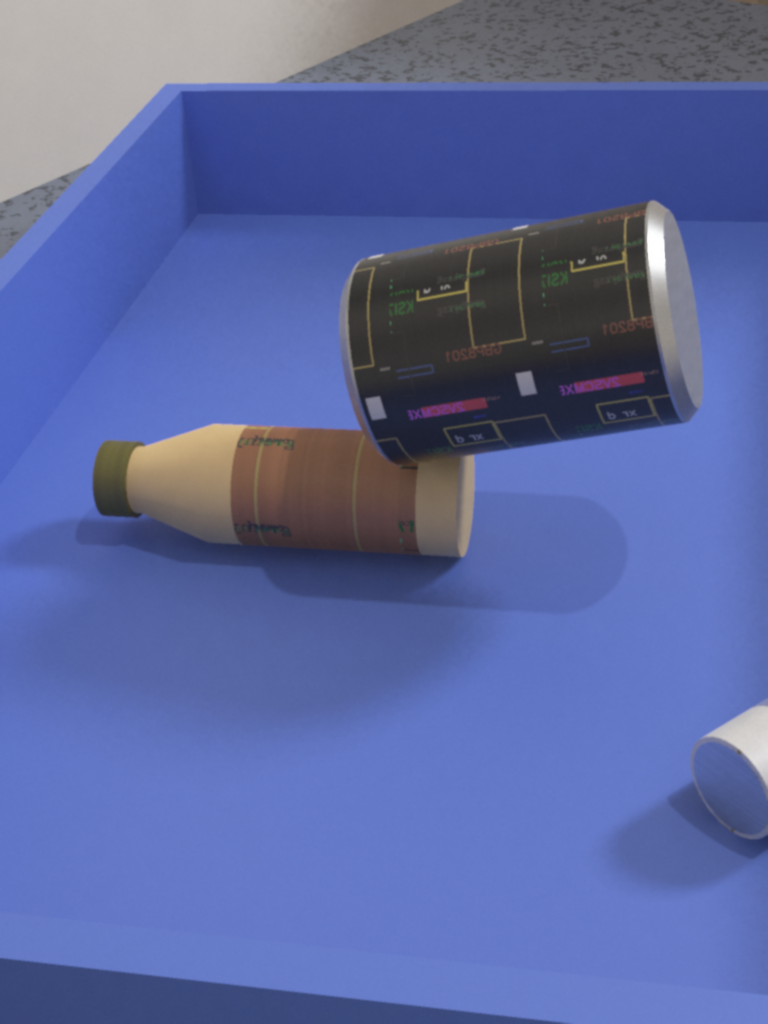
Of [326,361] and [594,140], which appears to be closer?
[326,361]

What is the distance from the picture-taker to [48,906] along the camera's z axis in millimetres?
449

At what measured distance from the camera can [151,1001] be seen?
34.0cm

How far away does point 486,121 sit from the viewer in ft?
2.70

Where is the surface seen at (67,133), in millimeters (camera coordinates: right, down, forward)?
(-196, -234, 953)

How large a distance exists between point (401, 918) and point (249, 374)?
0.34 metres

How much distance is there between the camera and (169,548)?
601 millimetres

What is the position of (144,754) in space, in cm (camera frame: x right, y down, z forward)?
(-7.8, 7.9, 50.2)

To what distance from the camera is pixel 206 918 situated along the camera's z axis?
44.2 cm

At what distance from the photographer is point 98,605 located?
22.54 inches

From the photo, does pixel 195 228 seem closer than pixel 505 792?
No

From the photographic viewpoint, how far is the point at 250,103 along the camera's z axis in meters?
0.84

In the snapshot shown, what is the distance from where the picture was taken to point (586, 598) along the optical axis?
1.827ft

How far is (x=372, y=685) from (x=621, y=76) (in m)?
0.66

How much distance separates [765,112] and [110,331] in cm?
35.3

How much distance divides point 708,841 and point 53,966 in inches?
8.03

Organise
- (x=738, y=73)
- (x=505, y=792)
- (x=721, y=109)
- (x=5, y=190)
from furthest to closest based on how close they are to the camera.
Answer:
(x=738, y=73) > (x=5, y=190) > (x=721, y=109) > (x=505, y=792)

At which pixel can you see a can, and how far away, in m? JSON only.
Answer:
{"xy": [523, 337], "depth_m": 0.490}
